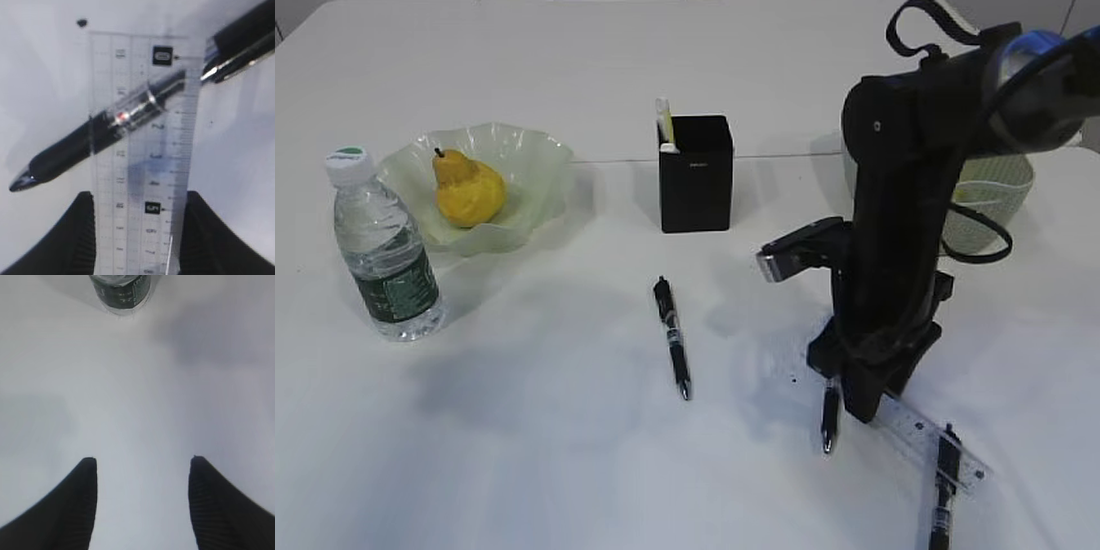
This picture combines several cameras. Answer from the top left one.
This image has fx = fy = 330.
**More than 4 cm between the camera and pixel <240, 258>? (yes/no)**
yes

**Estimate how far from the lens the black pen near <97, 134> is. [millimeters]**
roughly 112 mm

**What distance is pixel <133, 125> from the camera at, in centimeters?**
roughly 10.8 cm

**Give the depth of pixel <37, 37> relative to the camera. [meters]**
roughly 0.107 m

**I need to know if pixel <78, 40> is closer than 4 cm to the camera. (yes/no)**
no

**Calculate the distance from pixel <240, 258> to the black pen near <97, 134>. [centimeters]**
roughly 5.9 cm

